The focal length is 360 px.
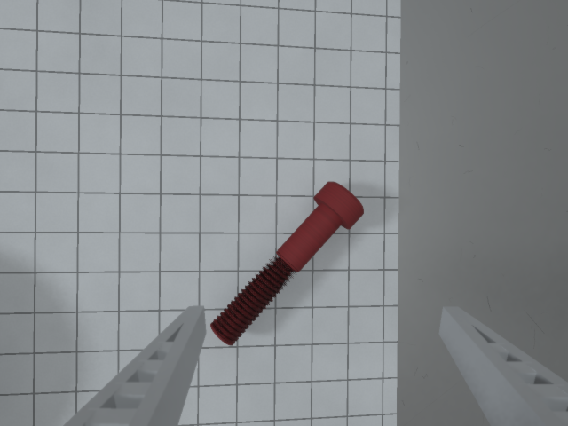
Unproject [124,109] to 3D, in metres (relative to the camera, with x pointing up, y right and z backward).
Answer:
(0.053, -0.082, -0.185)

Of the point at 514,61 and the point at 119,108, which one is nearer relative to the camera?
the point at 119,108

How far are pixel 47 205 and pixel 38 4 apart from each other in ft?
0.33

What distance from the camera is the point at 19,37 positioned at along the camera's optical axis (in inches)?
7.06

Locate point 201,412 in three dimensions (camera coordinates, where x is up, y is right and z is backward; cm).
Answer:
(-10.5, -4.4, -19.0)

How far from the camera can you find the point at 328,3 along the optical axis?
0.20 metres

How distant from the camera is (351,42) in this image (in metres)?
0.20

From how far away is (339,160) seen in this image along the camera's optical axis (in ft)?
0.65

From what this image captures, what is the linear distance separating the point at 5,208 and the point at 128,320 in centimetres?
8.2

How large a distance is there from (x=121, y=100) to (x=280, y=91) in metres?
0.08

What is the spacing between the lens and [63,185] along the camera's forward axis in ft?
0.60

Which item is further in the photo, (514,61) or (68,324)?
(514,61)

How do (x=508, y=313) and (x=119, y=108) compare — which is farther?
(x=508, y=313)

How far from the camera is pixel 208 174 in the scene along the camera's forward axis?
19.0 centimetres

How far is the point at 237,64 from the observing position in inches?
7.53

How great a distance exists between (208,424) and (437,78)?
0.23m

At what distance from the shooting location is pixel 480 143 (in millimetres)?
207
